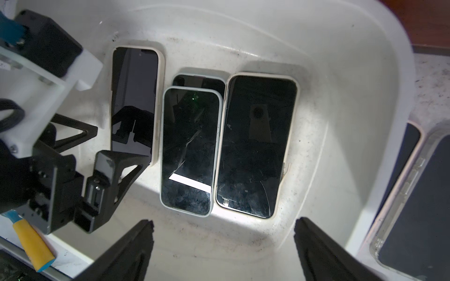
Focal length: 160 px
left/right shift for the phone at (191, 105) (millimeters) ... left 39
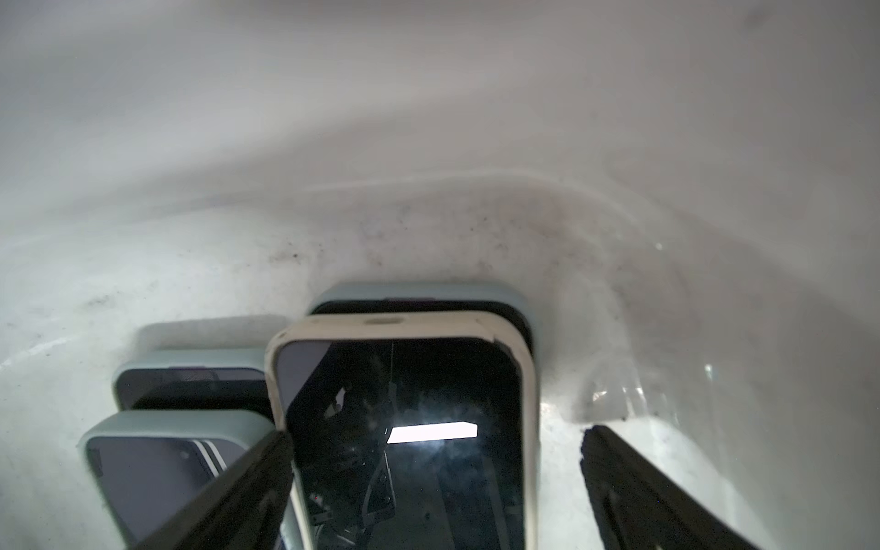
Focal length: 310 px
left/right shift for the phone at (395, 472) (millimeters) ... left 13
